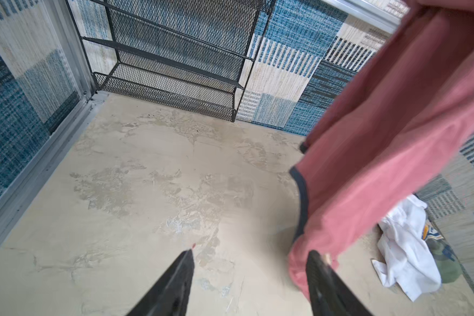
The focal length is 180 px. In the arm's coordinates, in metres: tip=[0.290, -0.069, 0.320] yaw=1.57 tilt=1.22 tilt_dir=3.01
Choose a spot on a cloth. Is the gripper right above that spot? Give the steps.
Cloth: at (397, 147)
Going straight down, the gripper lands at: (190, 310)
Gap right in the picture ≈ 0.151 m
Gap up in the picture ≈ 0.100 m
Picture right, in the arm's axes = (cos(yaw), sin(yaw)) = (cos(1.57), sin(1.57)) = (0.001, 1.000)
Picture up, in the arm's axes = (-sin(yaw), cos(yaw)) = (-1.000, 0.001)
Move = gap right × picture right + gap up × picture up = 0.151 × (0.001, 1.000) + 0.100 × (-1.000, 0.001) = (-0.100, 0.151) m
Goal = tip + move = (0.290, -0.069) + (-0.100, 0.151) = (0.190, 0.082) m
Distance to move = √((-0.100)² + 0.151²) = 0.181 m
Lined up (within 0.02 m)? 0.181 ≥ 0.02, so no
